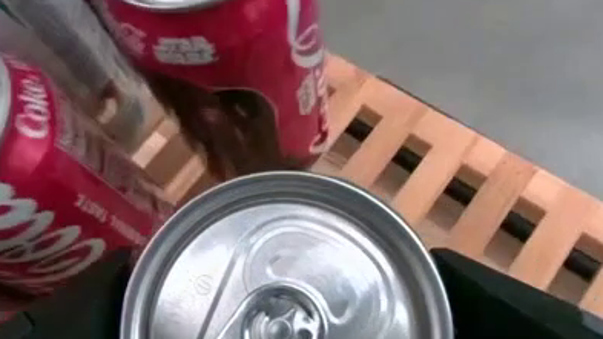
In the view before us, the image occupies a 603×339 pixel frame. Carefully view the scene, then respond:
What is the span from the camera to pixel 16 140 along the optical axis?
0.387 ft

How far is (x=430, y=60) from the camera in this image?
136.7 cm

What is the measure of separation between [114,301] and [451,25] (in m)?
1.449

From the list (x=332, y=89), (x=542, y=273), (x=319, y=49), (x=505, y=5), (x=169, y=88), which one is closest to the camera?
(x=169, y=88)

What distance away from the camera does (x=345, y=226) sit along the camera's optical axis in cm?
9.1

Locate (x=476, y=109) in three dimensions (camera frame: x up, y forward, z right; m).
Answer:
(0.149, 1.294, 0.431)

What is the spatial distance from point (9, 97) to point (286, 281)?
88 mm

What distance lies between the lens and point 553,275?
0.209 metres

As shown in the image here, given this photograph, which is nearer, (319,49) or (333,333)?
(333,333)

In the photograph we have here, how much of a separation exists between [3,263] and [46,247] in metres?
0.012

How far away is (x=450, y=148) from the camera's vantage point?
0.233 meters

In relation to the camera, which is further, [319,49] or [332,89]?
[332,89]

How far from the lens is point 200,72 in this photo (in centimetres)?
13.8

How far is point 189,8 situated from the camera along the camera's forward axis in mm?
122

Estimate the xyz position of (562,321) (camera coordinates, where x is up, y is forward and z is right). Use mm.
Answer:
(-22, 76, 38)

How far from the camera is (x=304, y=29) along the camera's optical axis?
0.147m

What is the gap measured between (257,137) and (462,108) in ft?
3.956

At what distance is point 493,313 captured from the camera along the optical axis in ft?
0.278

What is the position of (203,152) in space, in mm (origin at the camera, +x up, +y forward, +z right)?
(7, 199, -40)

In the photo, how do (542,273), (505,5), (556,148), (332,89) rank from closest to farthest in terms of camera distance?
(542,273) → (332,89) → (556,148) → (505,5)

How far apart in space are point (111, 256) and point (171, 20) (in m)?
0.064

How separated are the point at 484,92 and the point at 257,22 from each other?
1278mm

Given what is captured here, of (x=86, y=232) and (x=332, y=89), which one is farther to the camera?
(x=332, y=89)
